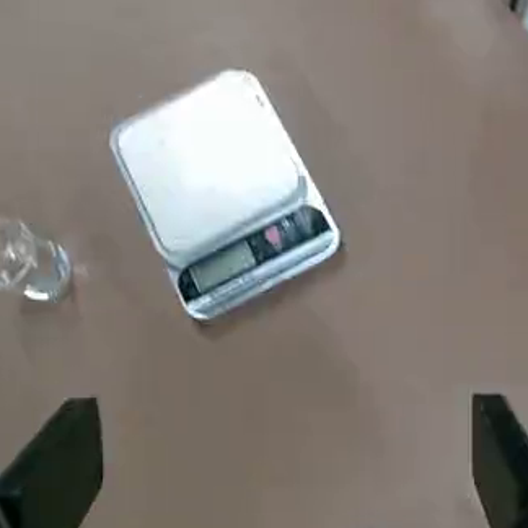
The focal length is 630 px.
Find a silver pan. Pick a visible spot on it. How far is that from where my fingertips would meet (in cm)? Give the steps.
Where the fingertips would meet: at (291, 399), depth ≈ 15.6 cm
Silver pan: at (222, 189), depth ≈ 55.4 cm
Ahead = object depth - fingertip depth = 55.4 - 15.6 = 39.8 cm
Right of the fingertips ≈ -8.3 cm
Down from the fingertips ≈ -4.5 cm
Straight-line distance = √(ahead² + right² + down²) = √(39.8² + (-8.3)² + (-4.5)²) = 40.9 cm
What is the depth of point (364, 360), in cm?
52.5
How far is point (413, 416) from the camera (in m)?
0.507
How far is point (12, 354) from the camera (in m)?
0.555
